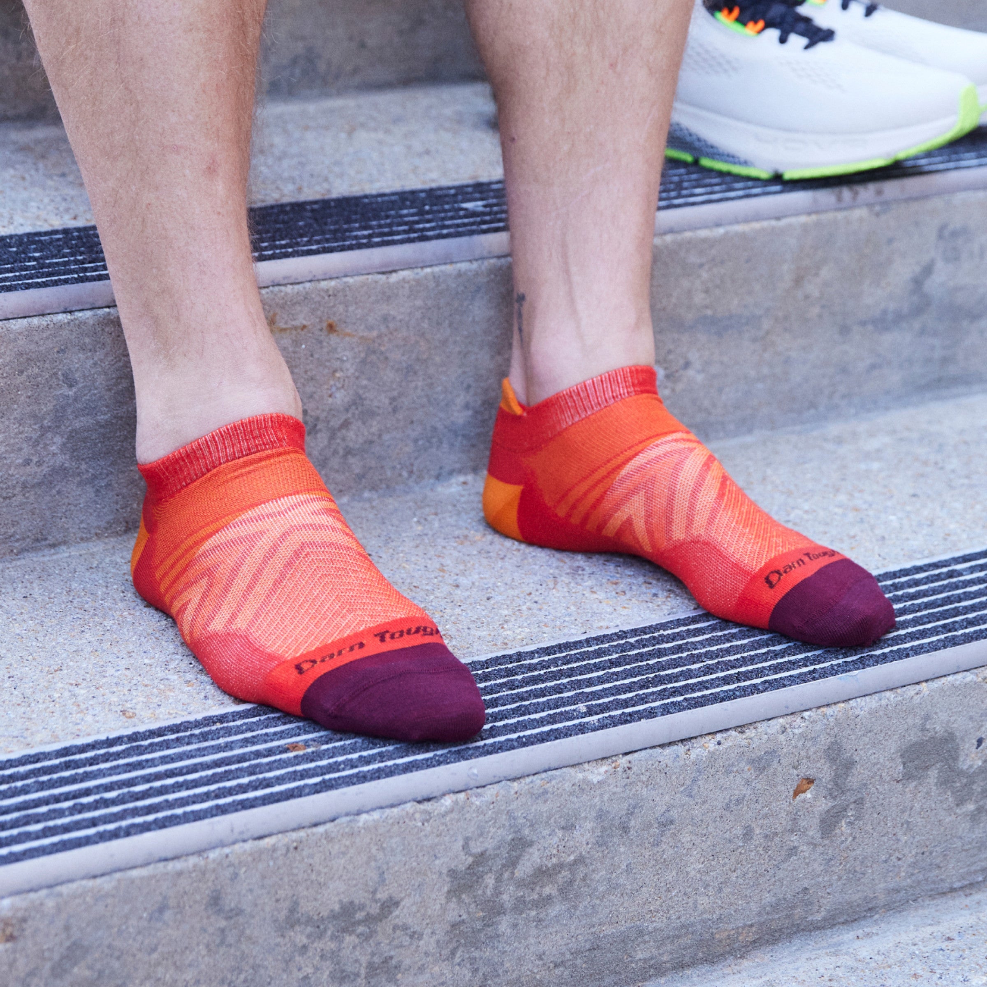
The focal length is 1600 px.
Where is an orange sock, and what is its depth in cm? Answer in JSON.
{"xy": [667, 511], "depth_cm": 87.4}
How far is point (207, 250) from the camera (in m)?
0.792
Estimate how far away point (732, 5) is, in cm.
115.7
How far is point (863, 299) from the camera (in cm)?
111.3
